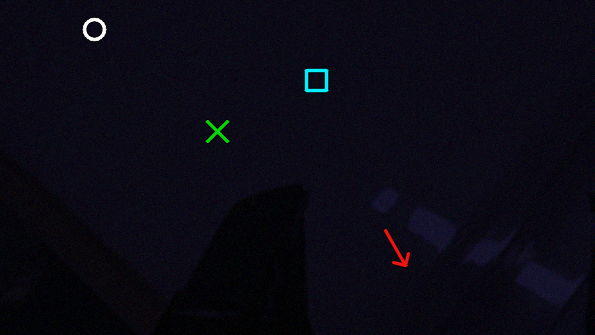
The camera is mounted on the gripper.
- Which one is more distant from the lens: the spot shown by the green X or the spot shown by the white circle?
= spot shown by the white circle
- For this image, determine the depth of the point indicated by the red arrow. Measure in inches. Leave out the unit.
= 4.8
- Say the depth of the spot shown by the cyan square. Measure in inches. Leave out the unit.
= 6.1
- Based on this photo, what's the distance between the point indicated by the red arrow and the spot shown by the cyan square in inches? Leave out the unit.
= 2.0
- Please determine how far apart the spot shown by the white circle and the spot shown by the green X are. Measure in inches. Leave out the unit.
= 2.4
